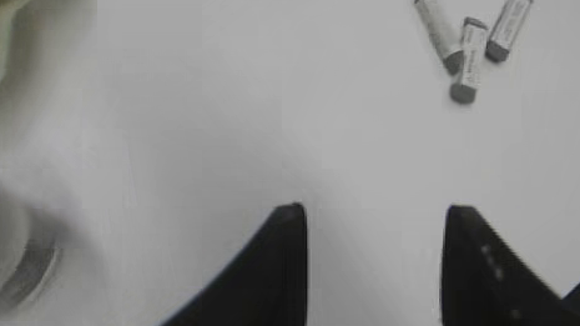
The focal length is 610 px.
Along the image's horizontal, which way should someone push the bottle at (10, 251) to move it toward the eraser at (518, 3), right or left?
Answer:
Right.
In standard image pixel coordinates, would the check x(the bottle at (10, 251)) < x(the eraser) pass?
Answer:
Yes.
Turn the image a quarter turn counterclockwise. Which of the bottle at (10, 251) or the eraser would then be further right?
Answer:
The bottle.
Relative to the eraser, does the bottle at (10, 251) belong to the foreground or the background of the shot?
Answer:
The foreground.
